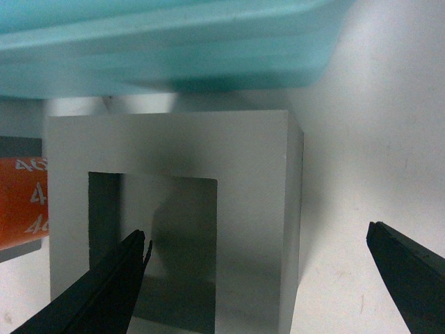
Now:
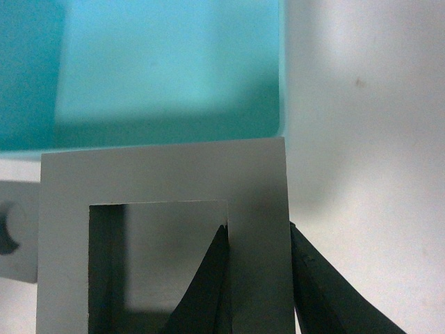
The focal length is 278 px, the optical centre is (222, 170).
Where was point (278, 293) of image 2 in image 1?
moved
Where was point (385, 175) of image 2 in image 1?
out of view
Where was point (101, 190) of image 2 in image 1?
moved
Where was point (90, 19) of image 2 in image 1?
out of view
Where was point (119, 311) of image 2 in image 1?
moved
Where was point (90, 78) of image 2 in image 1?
out of view
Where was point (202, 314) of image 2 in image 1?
on the gripper
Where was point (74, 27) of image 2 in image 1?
out of view
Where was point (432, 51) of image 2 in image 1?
out of view
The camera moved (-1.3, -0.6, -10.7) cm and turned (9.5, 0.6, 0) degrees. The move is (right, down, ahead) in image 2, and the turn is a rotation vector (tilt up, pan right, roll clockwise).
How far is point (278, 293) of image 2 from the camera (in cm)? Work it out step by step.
Match in image 1: it moved, so can't triangulate
Depth by eye ≈ 8.5 cm
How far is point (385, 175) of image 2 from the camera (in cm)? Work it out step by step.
Match in image 1: out of view, so can't triangulate
Depth by eye ≈ 24.1 cm
